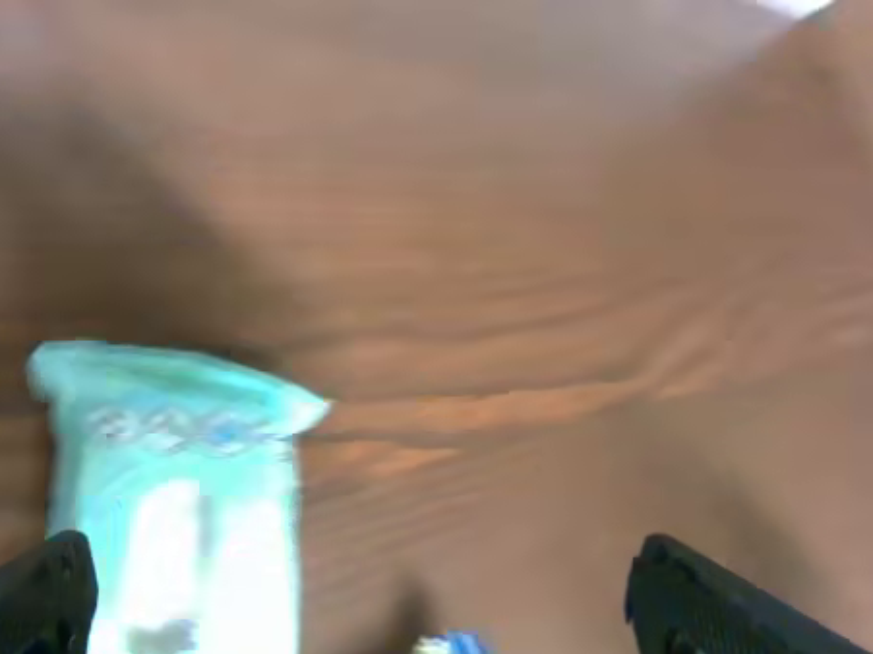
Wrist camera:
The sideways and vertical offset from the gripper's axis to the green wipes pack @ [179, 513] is 1.7 inches to the left and 1.3 inches down.
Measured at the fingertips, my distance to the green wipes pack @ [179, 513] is 3.0 inches.
